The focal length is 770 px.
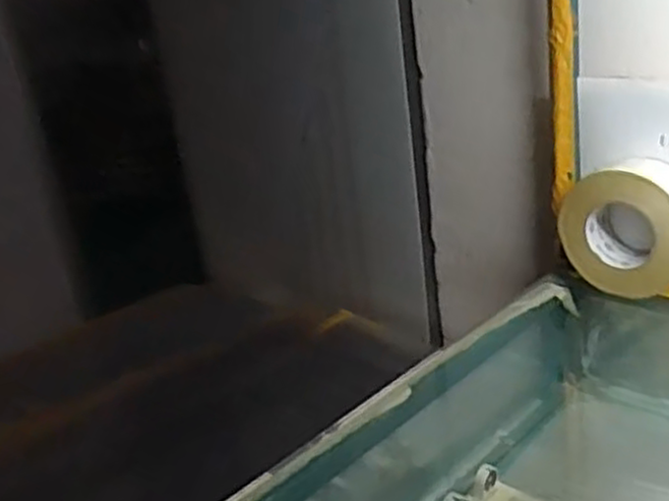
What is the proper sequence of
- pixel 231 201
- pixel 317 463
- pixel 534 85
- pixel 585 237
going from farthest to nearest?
pixel 231 201
pixel 534 85
pixel 585 237
pixel 317 463

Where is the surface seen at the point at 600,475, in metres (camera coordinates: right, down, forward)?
(0.346, 0.294, 0.991)

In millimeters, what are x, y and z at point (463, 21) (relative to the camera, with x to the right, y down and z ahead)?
(170, -302, 1009)

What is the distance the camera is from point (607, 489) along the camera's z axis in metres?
0.985

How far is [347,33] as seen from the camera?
48.78 inches

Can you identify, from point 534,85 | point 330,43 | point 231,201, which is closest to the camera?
point 534,85

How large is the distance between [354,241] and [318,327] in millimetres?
166

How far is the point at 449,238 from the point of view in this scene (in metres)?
1.145

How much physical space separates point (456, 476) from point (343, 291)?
0.615 metres

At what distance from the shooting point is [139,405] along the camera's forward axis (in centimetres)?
122.7

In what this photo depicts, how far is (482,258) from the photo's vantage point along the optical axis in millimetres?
1093

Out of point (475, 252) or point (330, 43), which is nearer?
point (475, 252)

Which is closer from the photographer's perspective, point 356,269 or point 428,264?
point 428,264

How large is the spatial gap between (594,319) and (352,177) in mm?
529

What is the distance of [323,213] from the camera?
1408mm

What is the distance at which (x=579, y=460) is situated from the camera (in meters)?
1.004

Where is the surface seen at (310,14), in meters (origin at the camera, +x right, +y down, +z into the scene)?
(-0.039, -0.390, 1.276)

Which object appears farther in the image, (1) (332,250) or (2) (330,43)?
(1) (332,250)

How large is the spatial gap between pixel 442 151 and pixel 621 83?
305 mm

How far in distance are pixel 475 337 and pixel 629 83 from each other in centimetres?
32.8

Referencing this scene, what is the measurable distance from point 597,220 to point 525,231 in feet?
0.573

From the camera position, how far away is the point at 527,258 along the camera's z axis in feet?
3.402

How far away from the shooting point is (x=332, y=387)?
117.4cm
